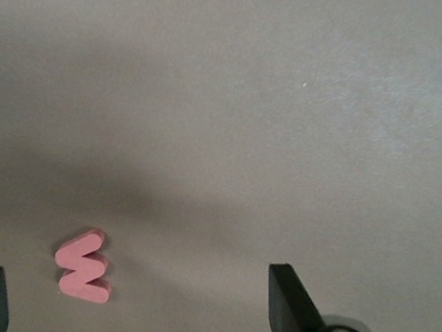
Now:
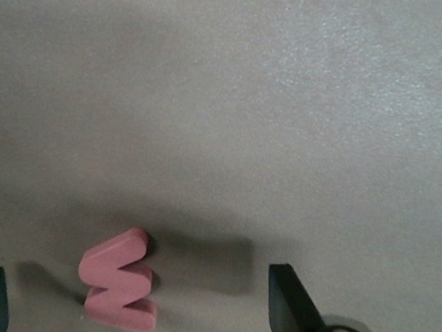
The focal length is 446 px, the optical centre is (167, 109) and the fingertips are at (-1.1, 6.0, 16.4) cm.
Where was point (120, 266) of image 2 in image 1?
[84, 255]
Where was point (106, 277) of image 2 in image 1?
[73, 262]
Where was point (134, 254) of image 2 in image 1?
[94, 246]
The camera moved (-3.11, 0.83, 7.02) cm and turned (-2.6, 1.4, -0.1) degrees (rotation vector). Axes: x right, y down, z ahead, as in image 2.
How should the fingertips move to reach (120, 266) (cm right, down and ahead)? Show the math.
Match in image 1: (84, 255)
Lens distortion: small
Without the rotation = (84, 255) rotated by (2.6, -1.4, 0.1) degrees = (74, 233)
Disparity in x = 74 - 120 = -46 px
Pixels from centre = 74 - 167 = -93 px
Depth = (focal length * move right - pixels from centre * move ahead) / disparity = (446 * (-3.11) - (-93) * 7.02) / (-46) = (-1387.06 - (-652.86)) / (-46) = -734.2 / (-46) = 16.0 cm
Right of the camera = (x - centre x) * depth / focal length = (120 - 167) * 16.0 / 446 = -1.7 cm
Down from the camera = (y - centre y) * depth / focal length = (266 - 109) * 16.0 / 446 = 5.6 cm
Offset = (right, down, depth) - fingertips = (-1.7, 5.6, 16.0) - (-1.1, 6.0, 16.4) = (-0.6, -0.4, -0.4) cm
If I closed now, would that point be between the fingertips? yes
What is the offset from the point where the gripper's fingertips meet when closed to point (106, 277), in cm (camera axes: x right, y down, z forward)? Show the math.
Match in image 1: (73, 262)
Lens distortion: small
Without the rotation = (73, 262) rotated by (2.6, -1.4, 0.1) degrees = (63, 240)
Disparity in x = 63 - 106 = -43 px
Pixels from centre = 63 - 167 = -104 px
Depth = (focal length * move right - pixels from centre * move ahead) / disparity = (446 * (-3.11) - (-104) * 7.02) / (-43) = (-1387.06 - (-730.08)) / (-43) = -656.98 / (-43) = 15.3 cm
Right of the camera = (x - centre x) * depth / focal length = (106 - 167) * 15.3 / 446 = -2.1 cm
Down from the camera = (y - centre y) * depth / focal length = (277 - 109) * 15.3 / 446 = 5.8 cm
Offset = (right, down, depth) - fingertips = (-2.1, 5.8, 15.3) - (-1.1, 6.0, 16.4) = (-1.0, -0.2, -1.1) cm
If I closed now, would that point be between the fingertips? yes
